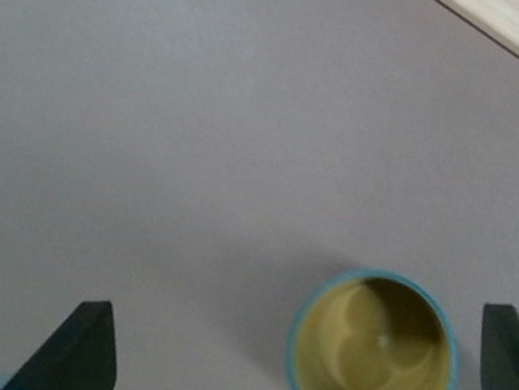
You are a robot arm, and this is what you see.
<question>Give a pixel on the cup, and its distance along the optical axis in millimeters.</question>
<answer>column 373, row 358, 375 mm</answer>
